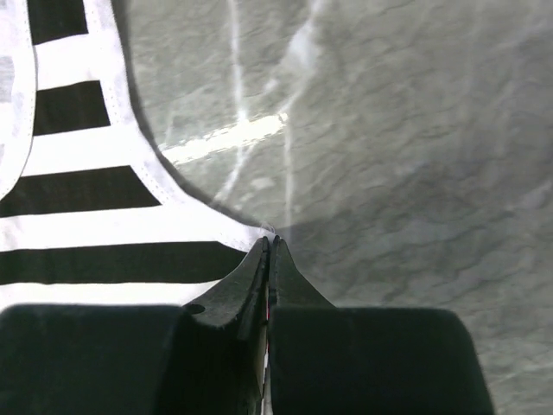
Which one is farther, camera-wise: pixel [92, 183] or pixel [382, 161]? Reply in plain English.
Seen from the camera, of pixel [92, 183] and pixel [382, 161] the further one is pixel [92, 183].
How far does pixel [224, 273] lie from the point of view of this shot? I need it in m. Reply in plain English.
The z-distance from the camera to pixel [224, 273] is 0.159m.
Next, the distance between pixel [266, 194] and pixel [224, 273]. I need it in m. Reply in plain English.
Between pixel [266, 194] and pixel [224, 273], the distance is 0.044m.
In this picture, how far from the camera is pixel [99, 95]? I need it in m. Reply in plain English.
The estimated depth of pixel [99, 95] from the camera is 0.149m.
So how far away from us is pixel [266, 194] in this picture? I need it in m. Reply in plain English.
Pixel [266, 194] sits 0.147m from the camera.
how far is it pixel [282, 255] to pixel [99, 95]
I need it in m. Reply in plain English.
From pixel [282, 255] to pixel [99, 95] it is 0.108m.
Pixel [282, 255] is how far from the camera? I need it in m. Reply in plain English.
In this image, the depth of pixel [282, 255] is roughly 0.121m.
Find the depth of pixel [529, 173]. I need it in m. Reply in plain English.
The estimated depth of pixel [529, 173] from the camera is 0.125m.
